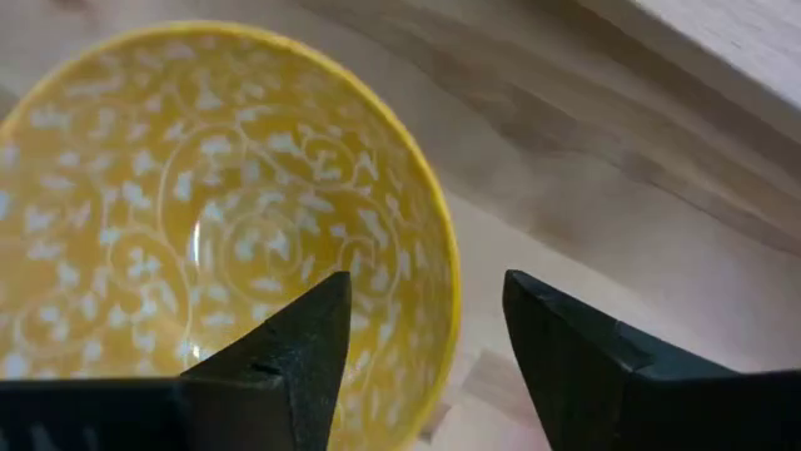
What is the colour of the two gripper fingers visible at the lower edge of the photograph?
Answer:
Black
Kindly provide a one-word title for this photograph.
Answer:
Tableware
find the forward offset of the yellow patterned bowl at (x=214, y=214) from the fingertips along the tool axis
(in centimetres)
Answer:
4.3cm
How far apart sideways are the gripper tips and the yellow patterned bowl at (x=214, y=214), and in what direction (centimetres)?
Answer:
Left: 7.8cm
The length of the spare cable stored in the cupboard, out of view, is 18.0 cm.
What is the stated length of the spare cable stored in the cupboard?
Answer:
18.0 cm
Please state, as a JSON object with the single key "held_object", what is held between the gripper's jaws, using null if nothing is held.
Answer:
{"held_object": null}
